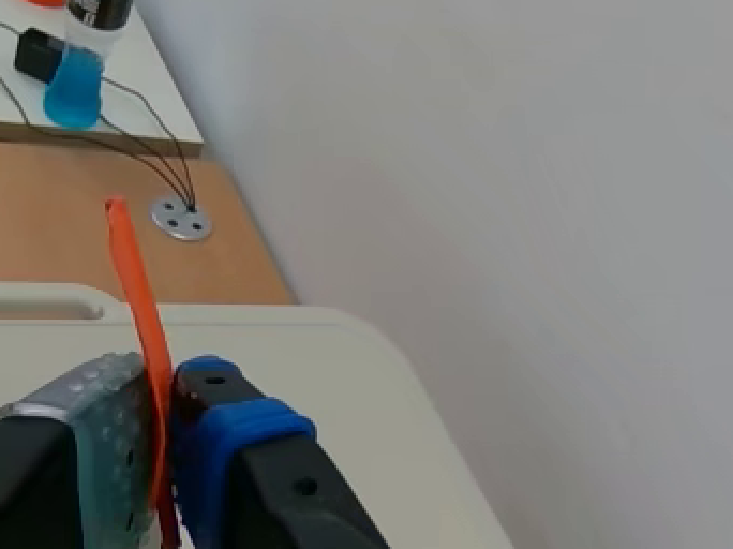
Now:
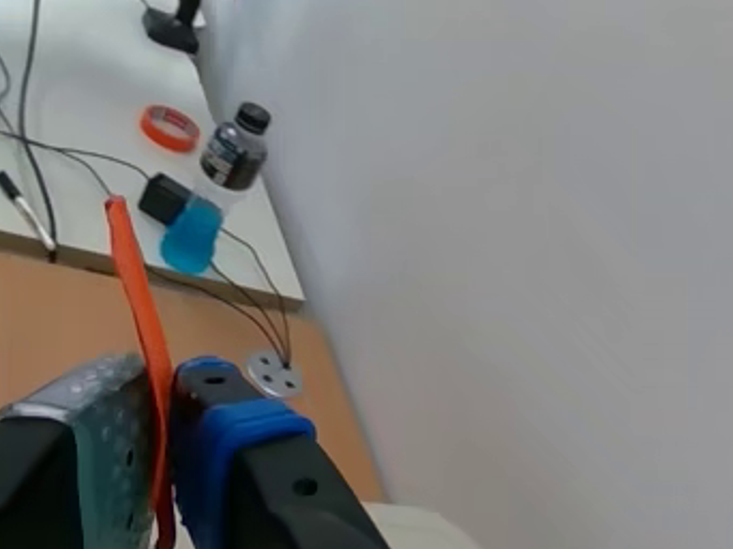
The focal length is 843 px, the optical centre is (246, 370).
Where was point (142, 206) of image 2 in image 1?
[18, 66]
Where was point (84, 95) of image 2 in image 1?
out of view
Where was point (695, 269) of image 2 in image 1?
[569, 26]
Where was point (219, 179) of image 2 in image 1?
[89, 19]
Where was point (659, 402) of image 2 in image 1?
[548, 169]
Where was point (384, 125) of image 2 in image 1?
out of view
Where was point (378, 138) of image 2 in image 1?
out of view
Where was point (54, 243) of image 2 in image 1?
out of view
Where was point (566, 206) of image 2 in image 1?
out of view
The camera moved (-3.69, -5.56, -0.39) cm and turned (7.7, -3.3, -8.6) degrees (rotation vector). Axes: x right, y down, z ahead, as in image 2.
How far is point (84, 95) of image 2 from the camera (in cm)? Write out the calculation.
Match in image 1: out of view, so can't triangulate
Estimated depth ≈ 123.3 cm
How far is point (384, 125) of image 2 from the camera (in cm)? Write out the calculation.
Match in image 1: out of view, so can't triangulate
Estimated depth ≈ 105.6 cm
